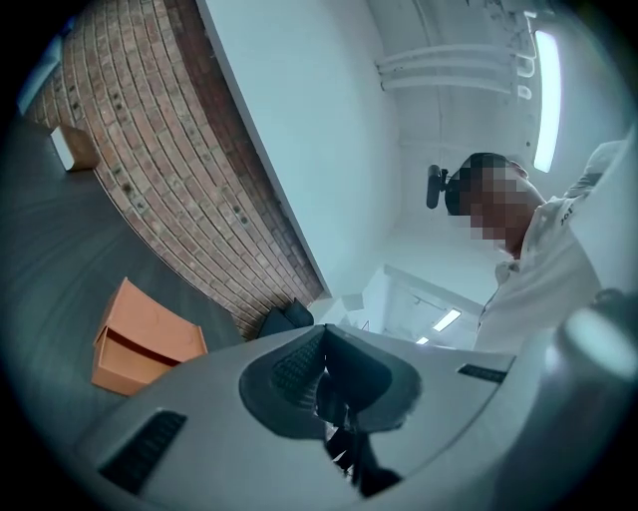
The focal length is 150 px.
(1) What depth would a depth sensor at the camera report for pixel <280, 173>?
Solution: 657 mm
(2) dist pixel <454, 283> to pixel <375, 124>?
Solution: 1675 mm
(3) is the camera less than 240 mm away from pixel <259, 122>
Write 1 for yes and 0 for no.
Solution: 0
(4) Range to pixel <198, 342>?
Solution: 282 mm
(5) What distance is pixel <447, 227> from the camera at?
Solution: 1695 mm
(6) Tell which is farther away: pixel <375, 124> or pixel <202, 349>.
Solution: pixel <375, 124>
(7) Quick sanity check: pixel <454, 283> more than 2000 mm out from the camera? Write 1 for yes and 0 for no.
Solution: 0
